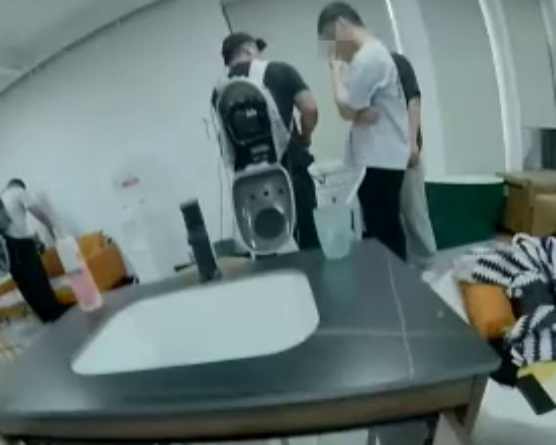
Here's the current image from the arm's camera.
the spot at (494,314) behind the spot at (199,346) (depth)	58.0 cm
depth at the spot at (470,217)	248.2 cm
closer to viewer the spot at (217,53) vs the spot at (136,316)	the spot at (136,316)
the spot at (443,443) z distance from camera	32.8 cm
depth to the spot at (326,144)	308.2 cm
